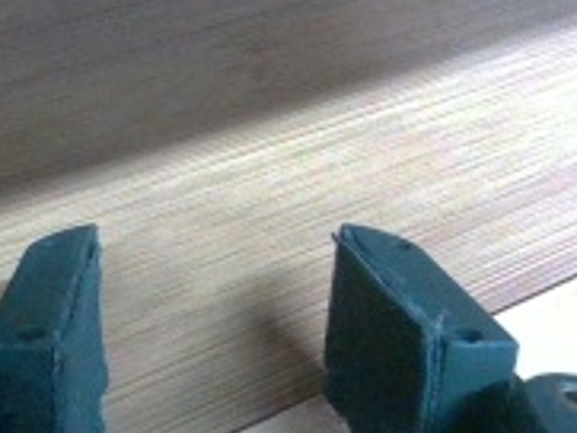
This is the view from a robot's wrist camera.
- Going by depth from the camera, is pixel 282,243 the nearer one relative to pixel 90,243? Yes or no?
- No.
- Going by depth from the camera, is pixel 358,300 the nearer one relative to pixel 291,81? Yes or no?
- Yes.
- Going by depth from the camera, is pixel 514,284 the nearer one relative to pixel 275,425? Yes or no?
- No.
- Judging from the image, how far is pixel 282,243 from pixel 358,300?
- 1.6 inches.
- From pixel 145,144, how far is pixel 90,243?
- 2.0 inches.
